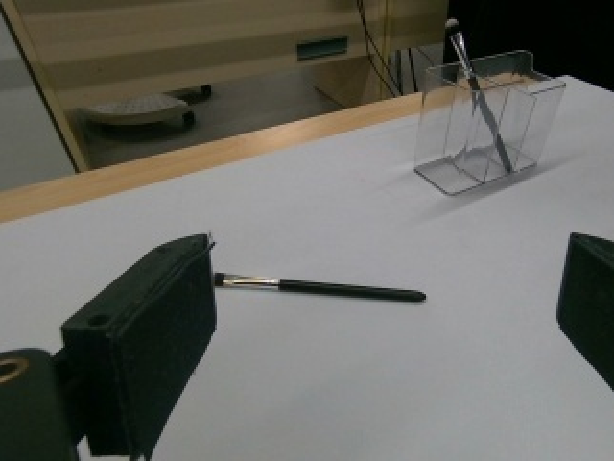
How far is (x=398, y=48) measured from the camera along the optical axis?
1704 mm

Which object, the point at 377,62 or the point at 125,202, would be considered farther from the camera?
the point at 377,62

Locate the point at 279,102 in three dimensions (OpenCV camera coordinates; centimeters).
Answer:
(-13.5, -64.0, 210.9)

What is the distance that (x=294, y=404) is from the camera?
232mm

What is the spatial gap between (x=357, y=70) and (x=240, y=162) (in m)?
1.53

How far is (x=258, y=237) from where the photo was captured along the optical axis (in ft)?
1.14

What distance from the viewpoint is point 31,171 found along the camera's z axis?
1327 millimetres

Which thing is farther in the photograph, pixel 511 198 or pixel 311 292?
pixel 511 198

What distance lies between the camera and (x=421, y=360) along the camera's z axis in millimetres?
248

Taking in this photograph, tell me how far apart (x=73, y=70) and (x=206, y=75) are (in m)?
0.38

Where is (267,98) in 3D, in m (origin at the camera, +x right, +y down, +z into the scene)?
(-0.196, -0.673, 2.155)

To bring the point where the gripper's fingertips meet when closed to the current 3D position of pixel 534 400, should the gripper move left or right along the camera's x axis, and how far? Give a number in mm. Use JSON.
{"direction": "right", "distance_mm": 108}

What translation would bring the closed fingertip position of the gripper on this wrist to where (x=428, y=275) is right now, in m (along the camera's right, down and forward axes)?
(0.071, 0.026, 0.191)

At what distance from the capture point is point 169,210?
0.38 metres

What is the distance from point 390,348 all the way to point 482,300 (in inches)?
3.11

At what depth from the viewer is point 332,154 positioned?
44.7 centimetres

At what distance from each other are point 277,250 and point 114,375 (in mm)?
270

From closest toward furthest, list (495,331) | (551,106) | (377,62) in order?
1. (495,331)
2. (551,106)
3. (377,62)

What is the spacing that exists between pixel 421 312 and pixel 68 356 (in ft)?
0.80

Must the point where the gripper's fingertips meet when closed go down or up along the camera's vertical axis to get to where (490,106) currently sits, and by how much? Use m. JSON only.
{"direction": "up", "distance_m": 0.110}

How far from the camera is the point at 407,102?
1.961 ft

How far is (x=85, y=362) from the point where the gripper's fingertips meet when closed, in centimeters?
7.2

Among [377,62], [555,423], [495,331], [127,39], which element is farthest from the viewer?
[377,62]

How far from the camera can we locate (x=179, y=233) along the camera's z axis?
35.5 centimetres

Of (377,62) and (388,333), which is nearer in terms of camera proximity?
(388,333)

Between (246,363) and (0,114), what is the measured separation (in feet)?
4.28

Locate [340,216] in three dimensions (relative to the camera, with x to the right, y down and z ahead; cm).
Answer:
(3.0, -1.3, 36.3)
